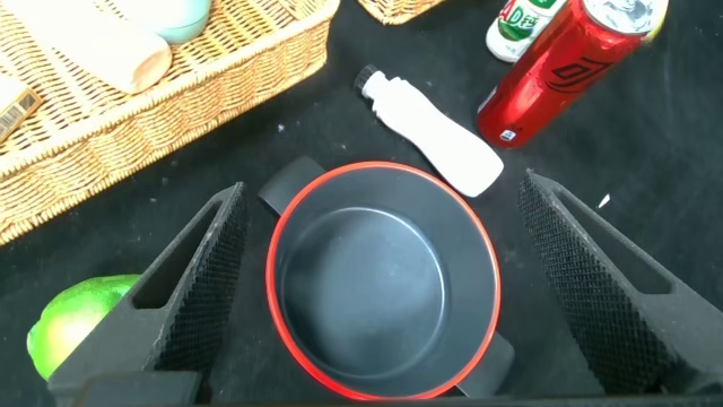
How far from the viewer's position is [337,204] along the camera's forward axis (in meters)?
0.29

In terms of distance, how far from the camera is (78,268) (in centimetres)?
24.6

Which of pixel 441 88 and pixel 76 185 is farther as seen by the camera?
pixel 441 88

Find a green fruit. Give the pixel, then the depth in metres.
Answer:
(72, 328), 0.183 metres

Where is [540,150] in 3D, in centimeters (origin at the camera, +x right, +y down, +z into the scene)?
(18.9, -5.2, 36.8)

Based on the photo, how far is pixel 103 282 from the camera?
20.3 cm

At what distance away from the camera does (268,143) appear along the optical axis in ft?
1.02

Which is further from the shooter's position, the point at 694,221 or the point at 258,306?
the point at 694,221

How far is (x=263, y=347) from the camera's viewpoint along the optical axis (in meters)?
0.25

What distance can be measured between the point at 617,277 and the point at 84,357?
0.11 m

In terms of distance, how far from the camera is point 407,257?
296 mm

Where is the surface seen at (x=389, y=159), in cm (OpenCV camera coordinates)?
(3.1, -3.8, 32.8)

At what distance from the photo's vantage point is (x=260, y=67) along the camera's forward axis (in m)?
0.29

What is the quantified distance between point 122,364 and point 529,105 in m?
0.32

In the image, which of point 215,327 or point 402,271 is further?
point 402,271

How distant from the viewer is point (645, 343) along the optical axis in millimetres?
70

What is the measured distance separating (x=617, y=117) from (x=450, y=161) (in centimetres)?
24.6

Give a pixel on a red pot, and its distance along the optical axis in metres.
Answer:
(384, 282), 0.286 metres

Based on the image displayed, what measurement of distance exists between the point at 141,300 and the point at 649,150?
49.7cm
